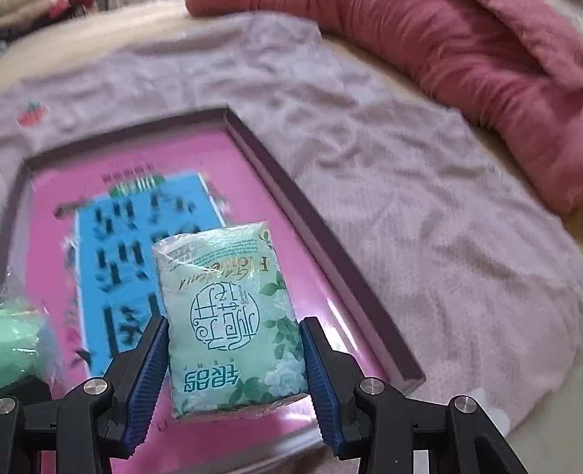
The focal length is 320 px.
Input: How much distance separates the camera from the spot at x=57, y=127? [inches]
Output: 12.6 inches
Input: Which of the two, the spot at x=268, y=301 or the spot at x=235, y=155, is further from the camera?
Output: the spot at x=235, y=155
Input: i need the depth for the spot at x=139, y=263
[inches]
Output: 7.9 inches
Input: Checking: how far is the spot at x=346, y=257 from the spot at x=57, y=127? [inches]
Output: 15.4 inches
